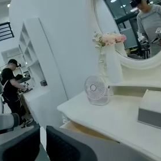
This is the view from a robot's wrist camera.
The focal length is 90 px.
Is pixel (3, 13) more than 5.8 m from where the picture was taken? (yes/no)
=> No.
Find the distance between pixel (55, 115) and the camera. I need it in m.
=> About 1.29 m.
Depth of pixel (78, 74) from the viewer (m)?
=> About 1.02 m.
How far from pixel (47, 44) is pixel (55, 115) (m)?
=> About 1.10 m.
Is the gap between the camera and pixel (62, 67) smaller than 0.6 m? (yes/no)
=> No.
Could you work out the distance between pixel (78, 74) and pixel (24, 21) (m)?
=> About 1.10 m.
